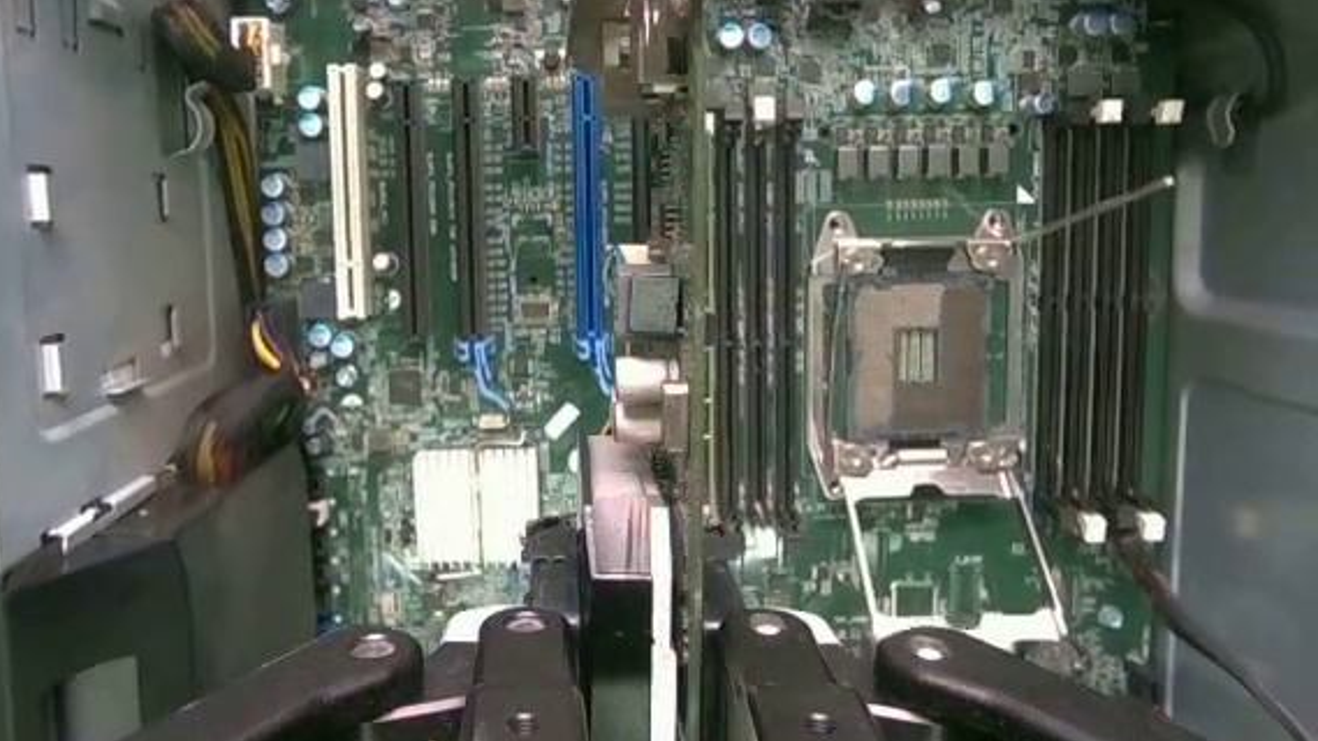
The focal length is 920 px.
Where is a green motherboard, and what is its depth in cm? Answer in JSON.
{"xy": [930, 82], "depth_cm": 31.6}
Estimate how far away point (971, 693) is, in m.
0.093
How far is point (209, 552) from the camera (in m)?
0.232
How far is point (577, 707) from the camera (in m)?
0.089
